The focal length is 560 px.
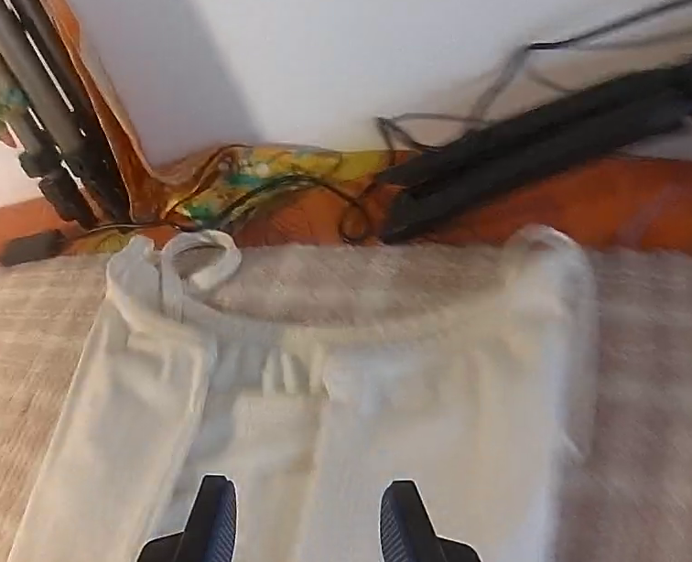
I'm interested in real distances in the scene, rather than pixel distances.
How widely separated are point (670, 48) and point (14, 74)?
36.0cm

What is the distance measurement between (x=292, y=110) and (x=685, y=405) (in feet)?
0.90

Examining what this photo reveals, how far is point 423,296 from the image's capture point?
0.26 m

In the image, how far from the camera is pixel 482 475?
191mm

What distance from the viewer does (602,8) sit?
22.8 cm

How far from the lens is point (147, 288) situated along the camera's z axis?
29.9cm

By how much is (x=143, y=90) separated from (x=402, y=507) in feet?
1.09

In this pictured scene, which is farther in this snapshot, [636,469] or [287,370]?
[287,370]

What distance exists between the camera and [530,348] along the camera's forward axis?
198 mm

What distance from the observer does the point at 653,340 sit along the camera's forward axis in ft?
0.68

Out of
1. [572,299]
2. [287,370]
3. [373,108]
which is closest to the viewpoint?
[572,299]

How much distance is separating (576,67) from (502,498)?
21.2 cm

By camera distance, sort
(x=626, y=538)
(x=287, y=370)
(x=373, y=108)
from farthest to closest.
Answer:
(x=373, y=108) → (x=287, y=370) → (x=626, y=538)

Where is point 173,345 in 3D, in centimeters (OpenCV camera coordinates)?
(-8.6, 3.2, 26.7)

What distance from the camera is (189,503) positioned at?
0.21 m

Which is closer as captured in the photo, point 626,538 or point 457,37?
point 626,538

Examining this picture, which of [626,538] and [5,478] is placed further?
[5,478]

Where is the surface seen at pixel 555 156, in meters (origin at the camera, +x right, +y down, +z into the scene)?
(0.096, -0.058, 0.237)

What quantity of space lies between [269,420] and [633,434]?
15.1cm

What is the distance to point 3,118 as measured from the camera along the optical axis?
304 millimetres

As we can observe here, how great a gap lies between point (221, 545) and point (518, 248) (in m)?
0.19

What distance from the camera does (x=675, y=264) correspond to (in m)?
0.23

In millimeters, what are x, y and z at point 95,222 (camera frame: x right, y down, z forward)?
(-189, -47, 391)
